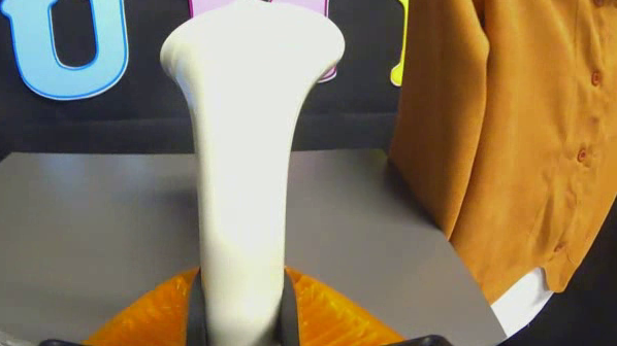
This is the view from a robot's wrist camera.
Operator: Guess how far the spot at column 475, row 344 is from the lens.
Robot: Around 18.4 cm.
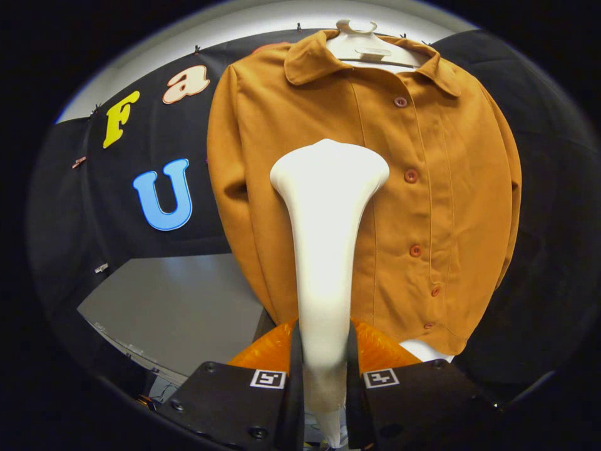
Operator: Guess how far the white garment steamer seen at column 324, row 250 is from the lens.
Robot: Around 12.2 cm.
